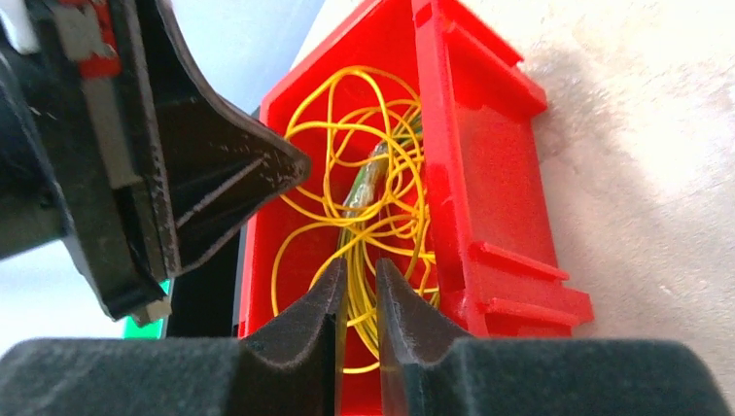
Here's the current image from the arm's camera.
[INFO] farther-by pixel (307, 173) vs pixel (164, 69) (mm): 81
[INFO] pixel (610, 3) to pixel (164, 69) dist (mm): 173
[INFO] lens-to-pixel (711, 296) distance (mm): 125
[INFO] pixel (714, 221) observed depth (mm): 130
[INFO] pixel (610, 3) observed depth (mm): 176
